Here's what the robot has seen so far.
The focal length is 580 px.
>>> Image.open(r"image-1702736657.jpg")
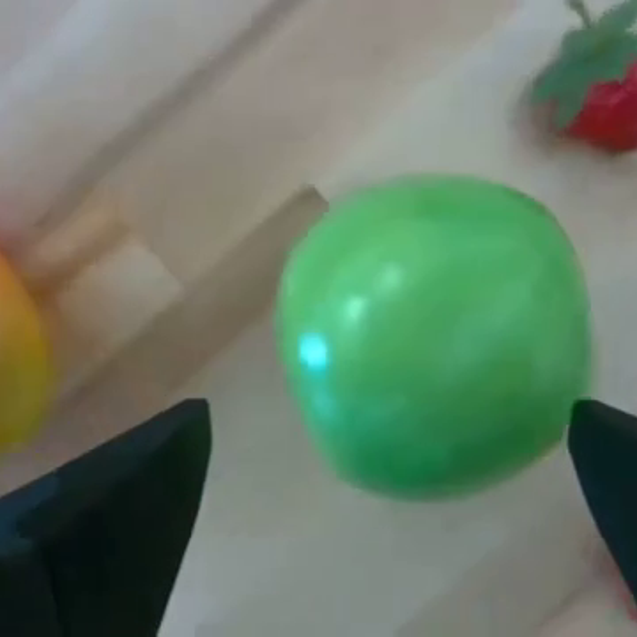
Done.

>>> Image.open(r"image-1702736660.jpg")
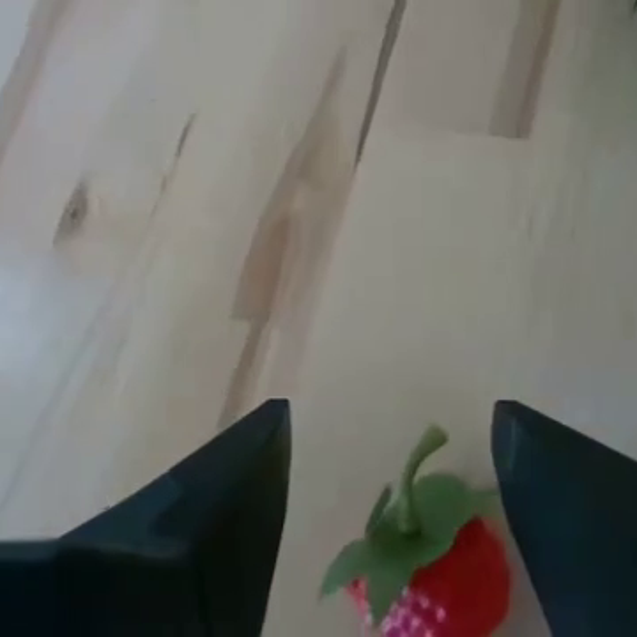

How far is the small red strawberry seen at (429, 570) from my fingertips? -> About 3.1 centimetres
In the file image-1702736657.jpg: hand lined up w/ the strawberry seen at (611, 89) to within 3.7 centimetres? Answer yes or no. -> No
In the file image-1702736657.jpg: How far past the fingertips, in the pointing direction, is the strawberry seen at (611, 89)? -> About 7.5 centimetres
